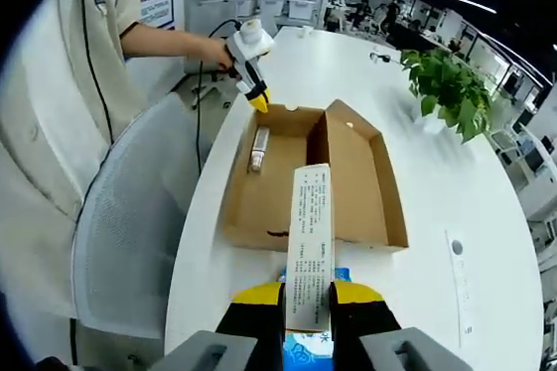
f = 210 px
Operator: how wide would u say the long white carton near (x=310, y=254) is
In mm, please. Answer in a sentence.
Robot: The breadth of the long white carton near (x=310, y=254) is about 28 millimetres.
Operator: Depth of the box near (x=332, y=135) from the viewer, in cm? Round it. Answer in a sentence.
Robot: Relative to the camera, the box near (x=332, y=135) sits at a depth of 40 centimetres.
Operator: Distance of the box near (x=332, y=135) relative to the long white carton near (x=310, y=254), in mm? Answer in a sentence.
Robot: The actual distance between the long white carton near (x=310, y=254) and the box near (x=332, y=135) is close to 319 millimetres.
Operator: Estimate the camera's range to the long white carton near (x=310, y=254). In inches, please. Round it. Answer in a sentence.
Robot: The z-distance from the camera to the long white carton near (x=310, y=254) is 5 inches.
